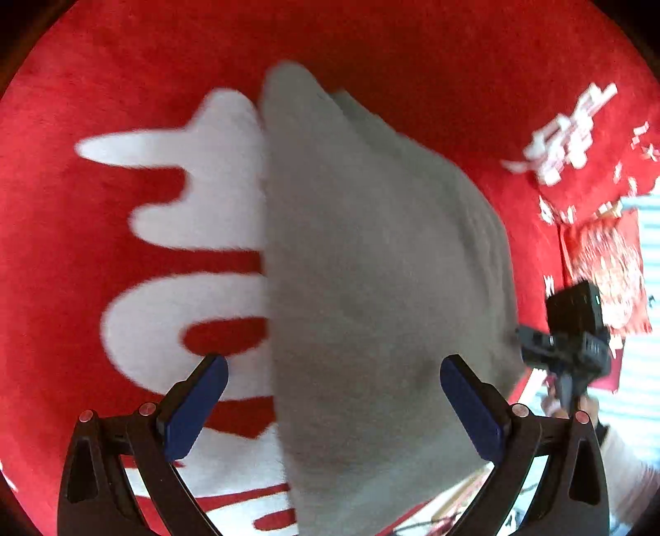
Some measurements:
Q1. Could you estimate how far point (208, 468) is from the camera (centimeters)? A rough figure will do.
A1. About 11 centimeters.

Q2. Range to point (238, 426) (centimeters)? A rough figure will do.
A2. About 12 centimeters.

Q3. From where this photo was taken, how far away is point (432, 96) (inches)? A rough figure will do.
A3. About 6 inches.

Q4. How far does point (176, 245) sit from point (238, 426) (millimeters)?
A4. About 104 millimeters.

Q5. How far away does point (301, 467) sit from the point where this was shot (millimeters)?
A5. About 130 millimeters.

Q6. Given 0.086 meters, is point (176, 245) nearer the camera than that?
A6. No.

